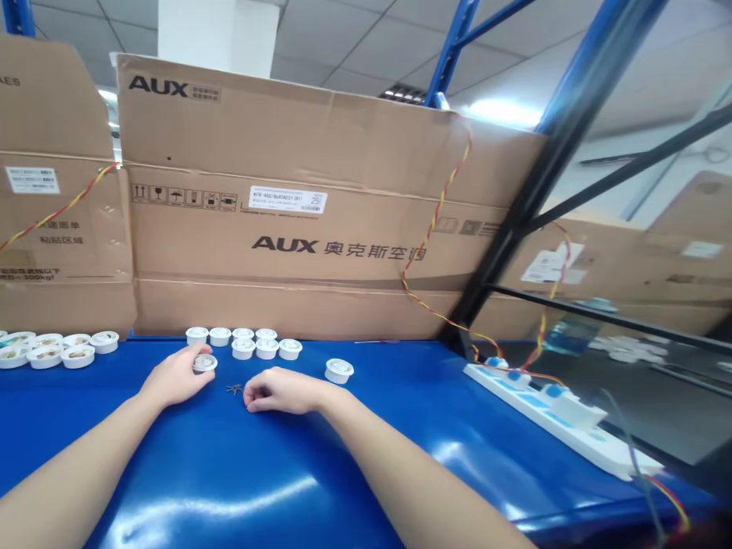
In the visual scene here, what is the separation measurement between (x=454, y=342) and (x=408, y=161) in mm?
592

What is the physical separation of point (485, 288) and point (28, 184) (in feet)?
3.110

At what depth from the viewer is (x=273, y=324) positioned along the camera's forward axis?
1.825 feet

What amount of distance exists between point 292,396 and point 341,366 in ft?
0.564

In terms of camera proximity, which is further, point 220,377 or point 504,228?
point 504,228

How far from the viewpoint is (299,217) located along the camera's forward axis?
0.465 m

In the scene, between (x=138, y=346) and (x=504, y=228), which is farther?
(x=504, y=228)

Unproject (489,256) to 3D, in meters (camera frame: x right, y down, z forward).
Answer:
(0.255, -0.055, 0.760)

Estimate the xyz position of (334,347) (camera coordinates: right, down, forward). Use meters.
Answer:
(-0.079, 0.250, 0.663)

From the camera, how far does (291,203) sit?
448mm

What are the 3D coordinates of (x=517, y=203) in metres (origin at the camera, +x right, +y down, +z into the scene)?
(0.287, -0.200, 0.725)

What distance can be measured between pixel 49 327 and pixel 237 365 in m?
0.401

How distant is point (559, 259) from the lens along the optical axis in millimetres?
891

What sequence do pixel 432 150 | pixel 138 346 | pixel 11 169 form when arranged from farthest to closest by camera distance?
pixel 432 150 → pixel 138 346 → pixel 11 169

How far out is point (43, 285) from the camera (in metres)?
0.250

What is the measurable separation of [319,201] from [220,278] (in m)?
0.280

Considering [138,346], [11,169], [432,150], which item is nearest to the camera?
[11,169]

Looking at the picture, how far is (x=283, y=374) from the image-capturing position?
1.125 ft

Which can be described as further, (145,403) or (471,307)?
(471,307)

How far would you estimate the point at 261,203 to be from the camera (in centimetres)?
42.1

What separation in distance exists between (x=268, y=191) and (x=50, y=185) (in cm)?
35.7

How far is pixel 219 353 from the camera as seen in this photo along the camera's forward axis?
442 mm

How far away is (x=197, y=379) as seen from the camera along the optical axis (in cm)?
30.3
